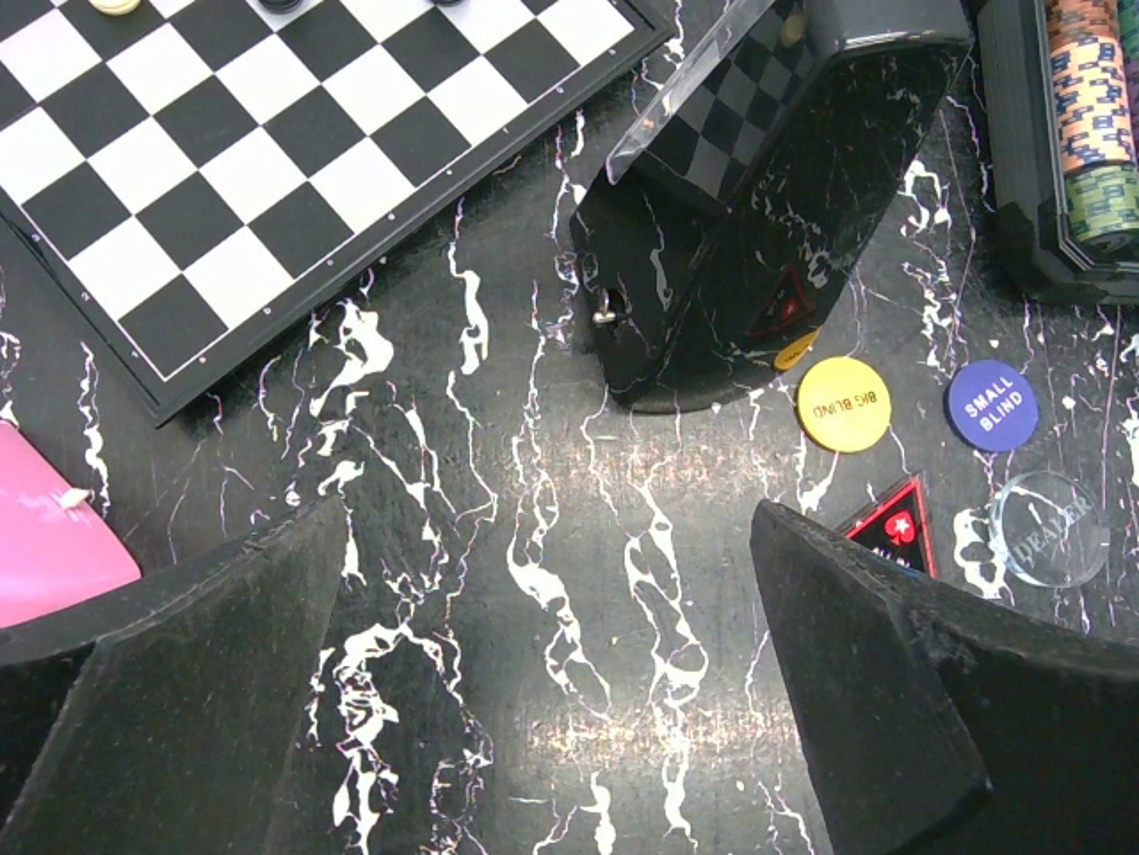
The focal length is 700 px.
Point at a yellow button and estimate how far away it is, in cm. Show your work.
Position in the image: (844, 399)
Edges: (844, 357), (844, 453)
Span in pixels = 453 - 357 = 96 px
Real span ≈ 4.9 cm
Distance from the camera = focal length * real span / span in pixels = 700 * 4.9 / 96 = 35.7 cm
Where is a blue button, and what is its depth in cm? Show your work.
Position in the image: (990, 405)
Edges: (992, 360), (992, 451)
Span in pixels = 451 - 360 = 91 px
Real span ≈ 4.7 cm
Distance from the camera = focal length * real span / span in pixels = 700 * 4.7 / 91 = 36.2 cm
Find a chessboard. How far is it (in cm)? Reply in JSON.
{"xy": [267, 161], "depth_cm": 32.4}
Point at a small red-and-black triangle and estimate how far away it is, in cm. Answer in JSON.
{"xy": [896, 526], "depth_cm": 33.4}
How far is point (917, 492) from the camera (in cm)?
33.9
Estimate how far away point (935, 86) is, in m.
0.173
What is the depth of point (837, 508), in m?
0.340
